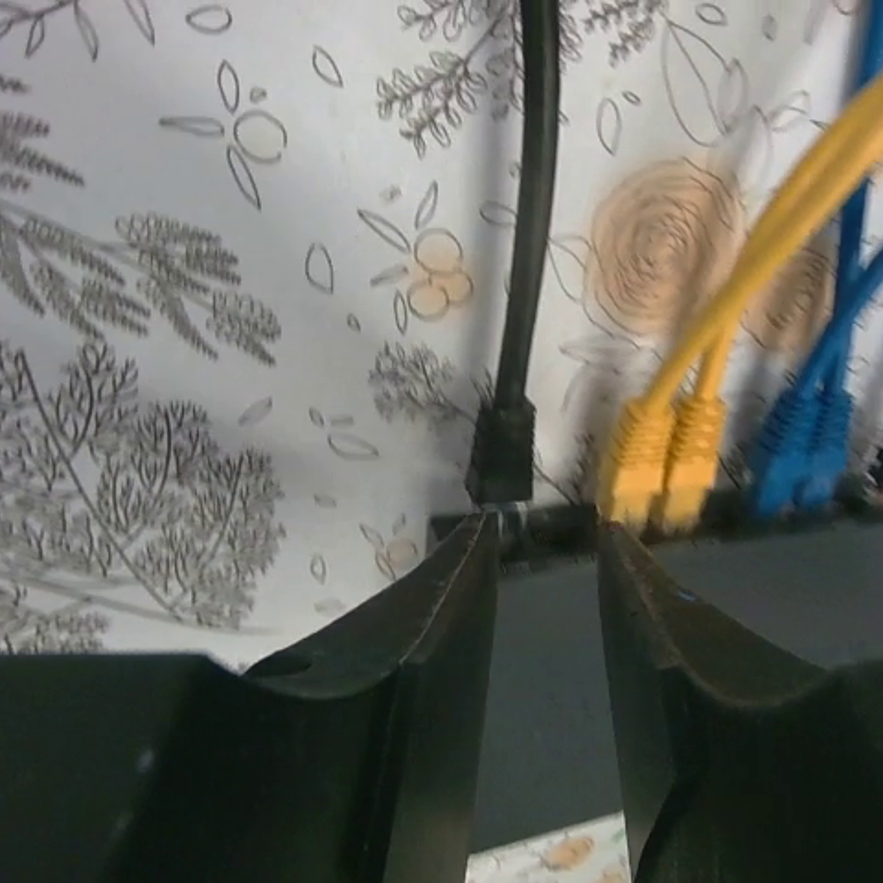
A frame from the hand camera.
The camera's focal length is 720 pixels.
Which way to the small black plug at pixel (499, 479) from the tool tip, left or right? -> Pretty sure it's left.
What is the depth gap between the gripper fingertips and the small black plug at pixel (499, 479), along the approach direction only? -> 1.4 cm in the pointing direction.
